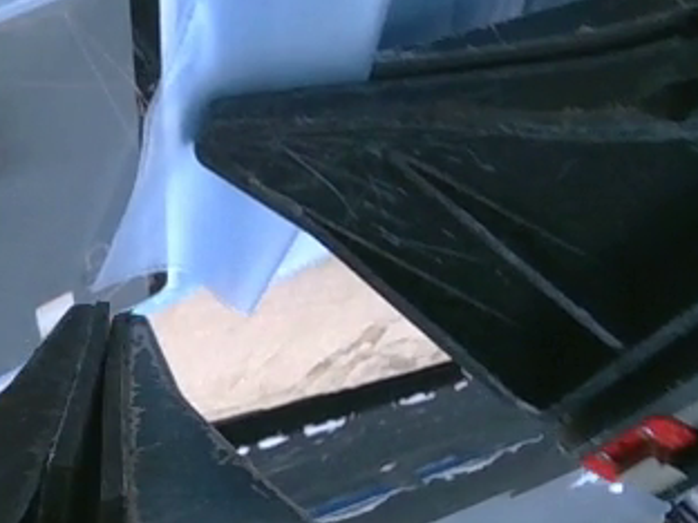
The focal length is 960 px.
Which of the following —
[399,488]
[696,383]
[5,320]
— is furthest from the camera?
[399,488]

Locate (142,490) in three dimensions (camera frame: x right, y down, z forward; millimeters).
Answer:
(-17, 19, 80)

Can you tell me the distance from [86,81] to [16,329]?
0.199ft

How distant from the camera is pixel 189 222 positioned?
0.196 metres

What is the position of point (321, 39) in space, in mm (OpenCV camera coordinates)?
(-5, -38, 162)

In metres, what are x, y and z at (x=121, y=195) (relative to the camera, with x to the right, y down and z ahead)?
(-0.043, -0.012, 0.179)

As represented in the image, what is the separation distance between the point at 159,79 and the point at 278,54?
21 millimetres

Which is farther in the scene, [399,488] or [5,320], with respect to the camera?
[399,488]

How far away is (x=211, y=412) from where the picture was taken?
0.285 m

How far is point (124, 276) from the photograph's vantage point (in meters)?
0.197

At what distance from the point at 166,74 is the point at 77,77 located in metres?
0.017

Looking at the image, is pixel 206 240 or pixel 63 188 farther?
pixel 206 240

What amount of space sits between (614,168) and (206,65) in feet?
0.225

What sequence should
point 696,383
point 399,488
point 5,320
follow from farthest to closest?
point 399,488 → point 5,320 → point 696,383

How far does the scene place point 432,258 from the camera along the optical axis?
18.0 cm

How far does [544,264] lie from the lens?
0.171 meters

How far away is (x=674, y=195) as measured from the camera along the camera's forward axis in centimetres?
16.0

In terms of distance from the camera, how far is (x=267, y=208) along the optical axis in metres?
0.196

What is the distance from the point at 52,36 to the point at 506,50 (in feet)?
0.247

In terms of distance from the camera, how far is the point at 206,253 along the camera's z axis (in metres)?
0.205

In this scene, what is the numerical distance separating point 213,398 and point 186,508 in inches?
8.07

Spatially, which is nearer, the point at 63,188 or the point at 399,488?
the point at 63,188

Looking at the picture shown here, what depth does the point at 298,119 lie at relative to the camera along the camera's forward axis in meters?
0.165
